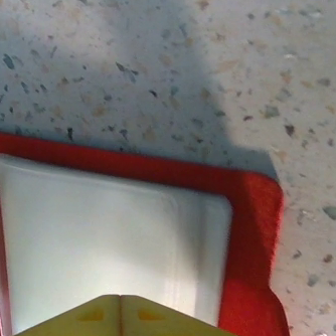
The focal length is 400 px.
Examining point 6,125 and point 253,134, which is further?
point 6,125

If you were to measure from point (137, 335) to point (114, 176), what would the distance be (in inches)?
1.86

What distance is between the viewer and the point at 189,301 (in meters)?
0.106

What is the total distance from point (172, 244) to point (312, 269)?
34 mm

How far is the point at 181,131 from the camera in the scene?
10.1cm

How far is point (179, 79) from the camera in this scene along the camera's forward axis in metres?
0.098

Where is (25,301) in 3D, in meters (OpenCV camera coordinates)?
(-0.048, 0.045, 0.129)

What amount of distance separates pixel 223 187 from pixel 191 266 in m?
0.022

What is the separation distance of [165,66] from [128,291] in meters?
0.062

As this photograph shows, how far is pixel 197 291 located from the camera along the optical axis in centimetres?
10.5

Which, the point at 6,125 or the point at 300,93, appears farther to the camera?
the point at 6,125

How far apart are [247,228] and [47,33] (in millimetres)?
75

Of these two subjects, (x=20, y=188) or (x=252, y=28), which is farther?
(x=20, y=188)

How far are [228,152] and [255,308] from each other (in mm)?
40

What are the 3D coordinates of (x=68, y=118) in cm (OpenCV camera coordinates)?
(-2.9, -1.5, 11.2)

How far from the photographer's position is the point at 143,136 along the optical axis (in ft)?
0.346

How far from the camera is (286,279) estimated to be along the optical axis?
0.335 feet

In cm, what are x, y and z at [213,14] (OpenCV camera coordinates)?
(1.0, -3.5, 9.1)

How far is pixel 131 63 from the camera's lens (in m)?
0.101

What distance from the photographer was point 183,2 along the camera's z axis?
0.302ft

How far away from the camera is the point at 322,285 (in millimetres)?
99
